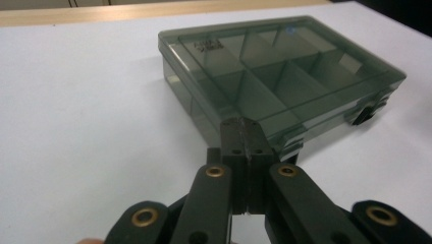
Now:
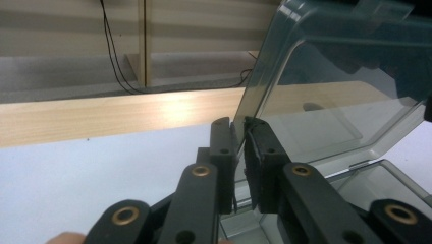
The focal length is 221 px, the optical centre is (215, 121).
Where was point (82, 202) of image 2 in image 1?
[56, 58]
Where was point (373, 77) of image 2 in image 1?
out of view
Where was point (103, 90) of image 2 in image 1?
hidden
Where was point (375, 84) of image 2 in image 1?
out of view
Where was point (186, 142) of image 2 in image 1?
[142, 27]
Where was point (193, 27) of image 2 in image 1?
out of view
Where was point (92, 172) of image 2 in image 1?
[61, 43]
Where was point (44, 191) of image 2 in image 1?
[22, 53]
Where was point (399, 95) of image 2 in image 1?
out of view
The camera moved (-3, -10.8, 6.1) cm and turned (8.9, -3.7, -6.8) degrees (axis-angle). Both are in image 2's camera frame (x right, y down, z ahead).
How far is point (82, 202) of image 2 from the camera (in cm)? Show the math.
In image 1: (56, 58)
Lens distortion: small
With the camera's turn undone = (56, 58) rotated by (-8.9, 3.7, 6.8) degrees = (88, 80)
Shift in y = 80 - 202 = -122 px
Pixels from centre = 80 - 121 = -41 px
Depth = (focal length * move down - pixels from centre * move ahead) / shift = (221 * (-10.8) - (-41) * 6.1) / (-122) = (-2386.8 - (-250.1)) / (-122) = -2136.7 / (-122) = 17.5 cm
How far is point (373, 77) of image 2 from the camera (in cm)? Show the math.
In image 1: out of view, so can't triangulate
Estimated depth ≈ 15.0 cm
